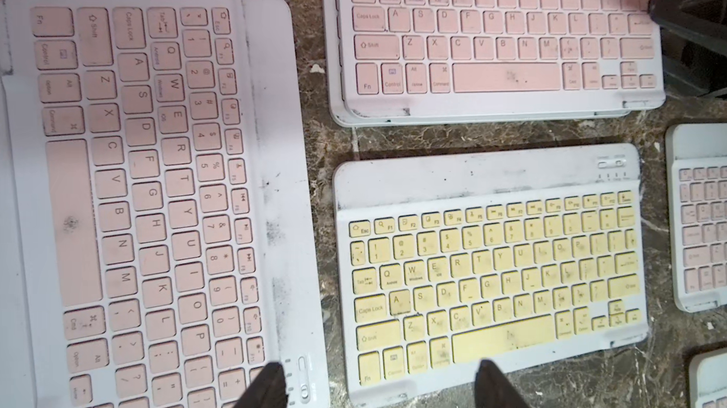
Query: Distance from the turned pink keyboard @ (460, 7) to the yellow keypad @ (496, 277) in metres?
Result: 0.180 m
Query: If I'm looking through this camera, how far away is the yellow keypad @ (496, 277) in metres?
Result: 0.257 m
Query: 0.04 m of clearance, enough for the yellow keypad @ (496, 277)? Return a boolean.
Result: False
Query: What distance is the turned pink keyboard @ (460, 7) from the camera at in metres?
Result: 0.240 m
